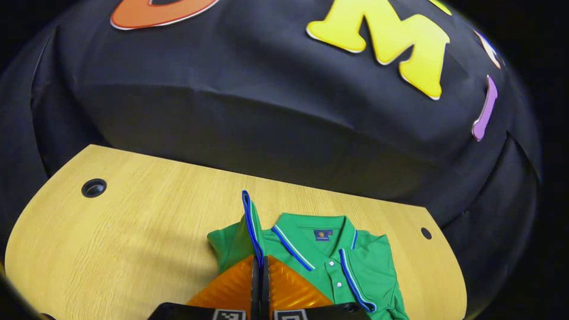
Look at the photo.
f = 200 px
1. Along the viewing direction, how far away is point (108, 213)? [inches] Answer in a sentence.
The estimated depth of point (108, 213) from the camera is 7.4 in.
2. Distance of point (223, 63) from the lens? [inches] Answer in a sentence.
The distance from the camera to point (223, 63) is 10.9 in.
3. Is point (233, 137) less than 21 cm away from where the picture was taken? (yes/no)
No
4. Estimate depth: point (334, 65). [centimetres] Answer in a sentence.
From where the picture was taken, point (334, 65) is about 29.5 cm away.
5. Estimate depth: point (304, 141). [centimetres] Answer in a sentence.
The camera is separated from point (304, 141) by 36.8 cm.
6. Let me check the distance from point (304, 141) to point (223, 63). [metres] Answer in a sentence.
The distance from point (304, 141) to point (223, 63) is 0.223 m.
